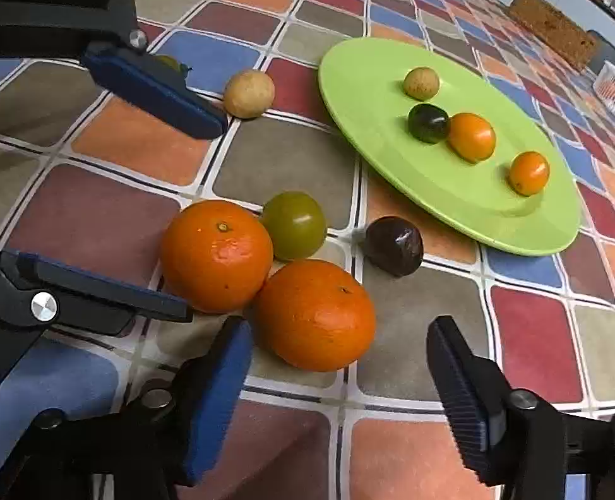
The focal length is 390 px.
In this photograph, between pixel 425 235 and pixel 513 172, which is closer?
pixel 425 235

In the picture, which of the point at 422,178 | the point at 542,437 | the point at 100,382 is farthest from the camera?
the point at 422,178

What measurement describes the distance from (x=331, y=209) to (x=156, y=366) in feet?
0.36

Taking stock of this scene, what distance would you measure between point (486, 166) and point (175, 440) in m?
0.26

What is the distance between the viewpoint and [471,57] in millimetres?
408

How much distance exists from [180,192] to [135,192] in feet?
0.07

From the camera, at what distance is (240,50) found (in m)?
0.25

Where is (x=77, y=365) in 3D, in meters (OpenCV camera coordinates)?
(-0.080, 0.041, 0.114)

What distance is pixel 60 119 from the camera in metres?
0.17

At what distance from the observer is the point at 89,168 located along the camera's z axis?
0.16 metres

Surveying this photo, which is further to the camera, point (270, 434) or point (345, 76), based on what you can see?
point (345, 76)

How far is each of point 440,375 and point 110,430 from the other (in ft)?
0.29

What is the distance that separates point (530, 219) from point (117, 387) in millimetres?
242

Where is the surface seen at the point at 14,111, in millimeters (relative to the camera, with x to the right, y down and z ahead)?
(-165, -71, 160)

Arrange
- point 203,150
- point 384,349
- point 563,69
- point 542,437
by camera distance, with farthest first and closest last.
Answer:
1. point 563,69
2. point 203,150
3. point 384,349
4. point 542,437

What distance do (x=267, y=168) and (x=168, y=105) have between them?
0.250 feet

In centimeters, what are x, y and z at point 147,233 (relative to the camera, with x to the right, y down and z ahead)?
(-6.6, -0.6, 15.1)

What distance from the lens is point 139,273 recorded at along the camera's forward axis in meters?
0.14

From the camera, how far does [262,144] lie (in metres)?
0.20

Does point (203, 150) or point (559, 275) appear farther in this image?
point (559, 275)

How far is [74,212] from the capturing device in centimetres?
14.5

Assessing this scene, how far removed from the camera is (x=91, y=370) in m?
0.12

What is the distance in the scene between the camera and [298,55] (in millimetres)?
269
